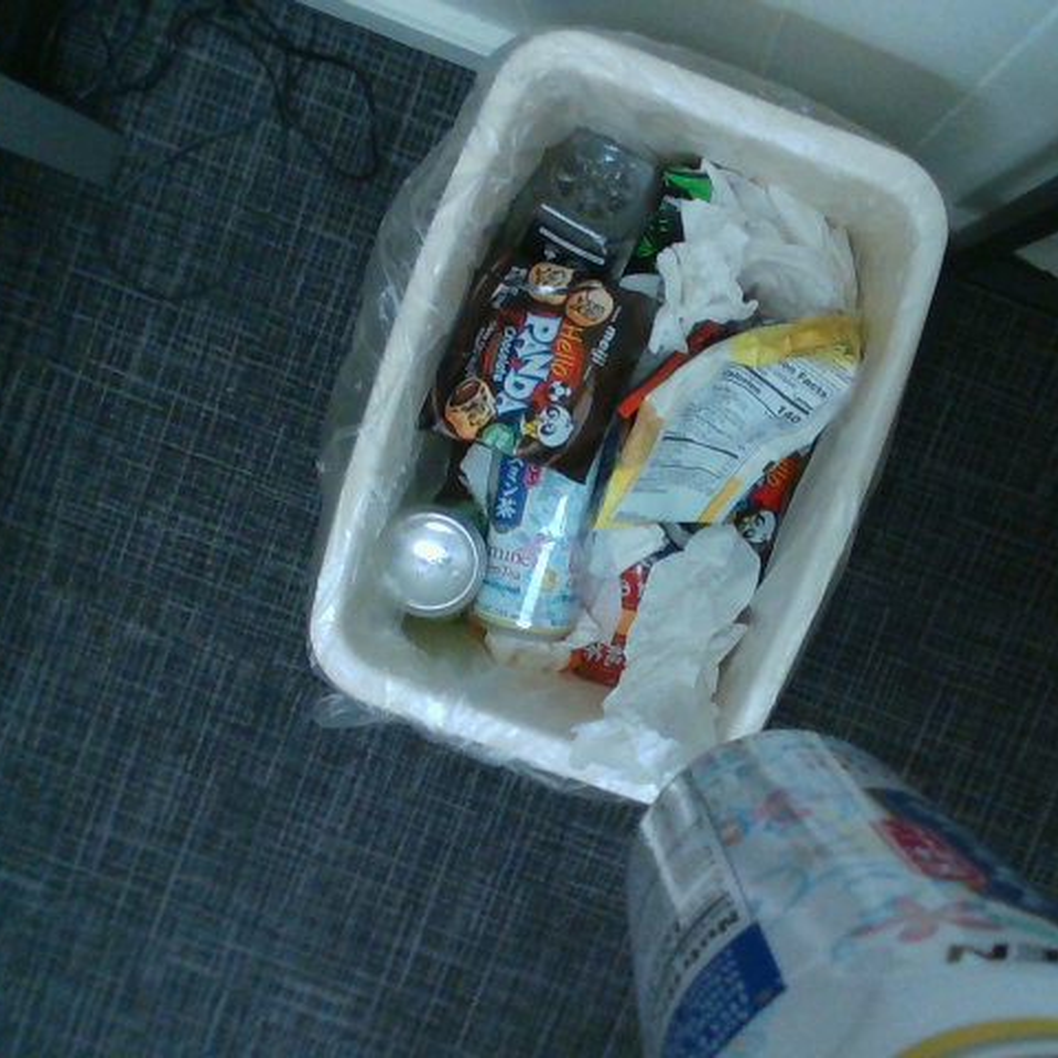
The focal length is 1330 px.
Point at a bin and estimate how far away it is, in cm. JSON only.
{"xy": [571, 78], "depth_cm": 60.0}
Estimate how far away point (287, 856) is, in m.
0.965
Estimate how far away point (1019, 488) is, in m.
0.941
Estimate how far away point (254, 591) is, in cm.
94.2
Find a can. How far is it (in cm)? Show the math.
Position in the image: (435, 563)
Edge pixels: (436, 508), (436, 618)
Apparent size = 618 - 508 = 110 px
True size ≈ 5.6 cm
Distance = focal length × true size / apparent size = 1330 × 5.6 / 110 = 67.7 cm
